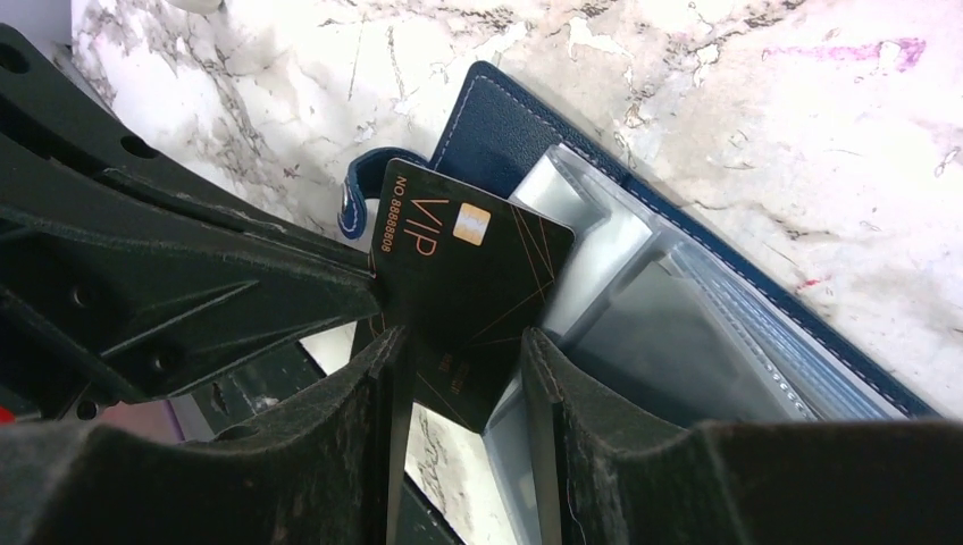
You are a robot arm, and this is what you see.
Horizontal side of the navy card holder at (503,130) where the fingertips appear: left
The vertical direction in the picture that takes the black VIP credit card at (469,254) to the navy card holder at (503,130) is up.
